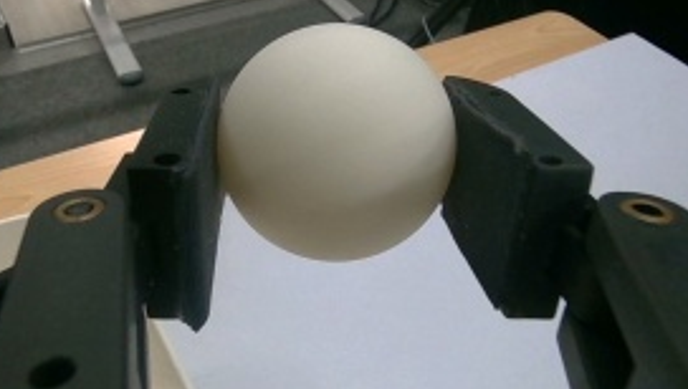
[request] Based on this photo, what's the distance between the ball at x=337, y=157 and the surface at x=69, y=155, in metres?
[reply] 0.421m
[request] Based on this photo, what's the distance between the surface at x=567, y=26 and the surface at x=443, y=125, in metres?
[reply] 0.673m
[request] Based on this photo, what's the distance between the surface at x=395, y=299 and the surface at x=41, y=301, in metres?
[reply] 0.323m
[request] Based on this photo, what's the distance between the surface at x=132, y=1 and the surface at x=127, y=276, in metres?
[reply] 2.058m
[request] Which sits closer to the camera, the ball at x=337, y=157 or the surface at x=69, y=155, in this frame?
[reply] the ball at x=337, y=157
